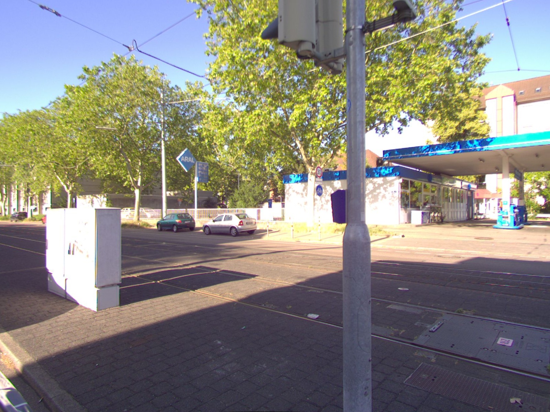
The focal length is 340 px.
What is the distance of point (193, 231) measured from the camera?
26.5 m

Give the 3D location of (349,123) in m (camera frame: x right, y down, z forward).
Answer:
(0.40, -0.43, 1.86)

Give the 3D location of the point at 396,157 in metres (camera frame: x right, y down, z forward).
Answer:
(8.03, -3.14, 22.88)

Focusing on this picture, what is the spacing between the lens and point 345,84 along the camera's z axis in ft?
6.04

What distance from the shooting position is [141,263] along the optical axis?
892 cm

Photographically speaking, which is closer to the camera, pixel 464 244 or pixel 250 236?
pixel 464 244

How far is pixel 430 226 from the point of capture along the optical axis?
24259mm

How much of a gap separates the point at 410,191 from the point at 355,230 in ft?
26.6

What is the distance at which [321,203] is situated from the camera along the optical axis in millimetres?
26840

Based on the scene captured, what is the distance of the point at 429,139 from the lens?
53061 millimetres

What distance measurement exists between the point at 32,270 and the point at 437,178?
2897cm

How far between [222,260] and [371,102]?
7.92m

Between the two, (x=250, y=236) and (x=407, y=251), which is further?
(x=250, y=236)

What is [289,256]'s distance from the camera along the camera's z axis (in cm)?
1027

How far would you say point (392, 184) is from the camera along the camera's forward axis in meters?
23.3

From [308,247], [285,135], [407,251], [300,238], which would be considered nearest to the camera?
[407,251]

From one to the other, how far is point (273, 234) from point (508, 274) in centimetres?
1503

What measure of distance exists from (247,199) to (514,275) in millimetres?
26382

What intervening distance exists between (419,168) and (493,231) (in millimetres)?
10541

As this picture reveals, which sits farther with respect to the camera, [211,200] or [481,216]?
[211,200]

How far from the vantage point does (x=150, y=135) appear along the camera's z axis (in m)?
32.0

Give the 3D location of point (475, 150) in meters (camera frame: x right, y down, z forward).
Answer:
(11.44, -3.09, 19.99)

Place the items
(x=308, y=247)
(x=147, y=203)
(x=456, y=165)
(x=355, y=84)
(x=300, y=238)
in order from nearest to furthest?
(x=355, y=84) → (x=308, y=247) → (x=300, y=238) → (x=456, y=165) → (x=147, y=203)
